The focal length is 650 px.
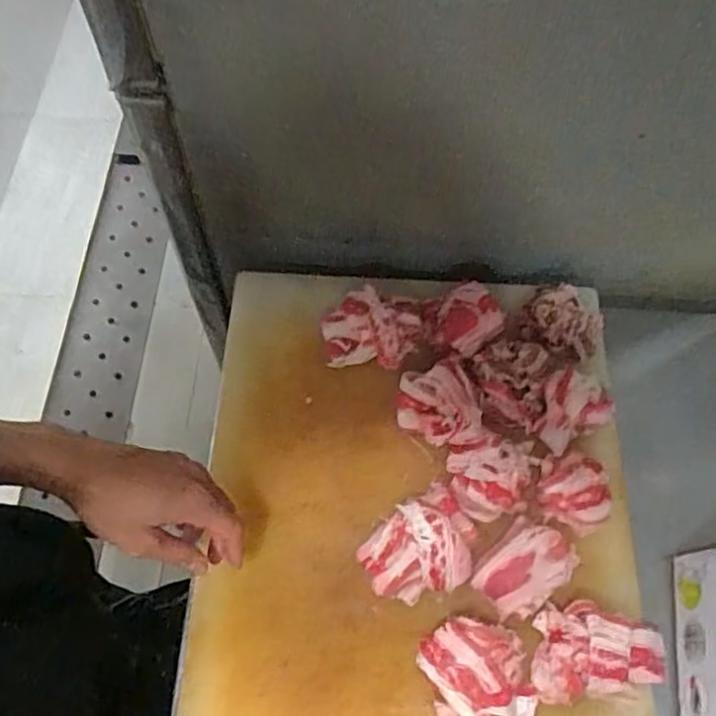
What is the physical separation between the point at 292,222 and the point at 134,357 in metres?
1.002

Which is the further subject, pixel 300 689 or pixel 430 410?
pixel 430 410

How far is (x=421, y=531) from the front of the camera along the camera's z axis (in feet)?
1.880

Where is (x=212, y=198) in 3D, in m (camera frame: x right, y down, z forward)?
(-0.146, -0.160, 0.648)

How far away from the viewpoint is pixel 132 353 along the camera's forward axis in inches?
61.45

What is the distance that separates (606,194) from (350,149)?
0.250 m

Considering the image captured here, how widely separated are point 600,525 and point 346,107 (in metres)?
0.425

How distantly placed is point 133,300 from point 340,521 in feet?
3.943

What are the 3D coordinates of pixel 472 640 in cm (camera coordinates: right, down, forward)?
(9.4, 23.1, 53.0)

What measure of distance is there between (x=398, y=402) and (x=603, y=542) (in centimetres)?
22.4

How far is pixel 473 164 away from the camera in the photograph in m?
0.588

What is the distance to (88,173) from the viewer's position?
5.907ft

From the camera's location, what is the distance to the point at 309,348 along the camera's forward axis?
0.668 m

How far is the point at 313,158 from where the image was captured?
59.0 cm

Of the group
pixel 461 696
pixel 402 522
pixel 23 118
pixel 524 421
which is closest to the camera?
pixel 461 696

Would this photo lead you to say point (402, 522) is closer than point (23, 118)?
Yes

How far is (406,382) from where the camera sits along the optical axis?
0.631m

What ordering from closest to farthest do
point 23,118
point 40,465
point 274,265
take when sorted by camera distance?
point 40,465, point 274,265, point 23,118

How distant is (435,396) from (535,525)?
148mm

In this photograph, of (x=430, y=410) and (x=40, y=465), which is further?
(x=430, y=410)

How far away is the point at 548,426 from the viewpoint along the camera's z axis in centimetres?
62.8

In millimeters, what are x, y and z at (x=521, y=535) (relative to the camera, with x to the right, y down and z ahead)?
(146, 158, 575)

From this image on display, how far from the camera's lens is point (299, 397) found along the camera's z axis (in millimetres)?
647
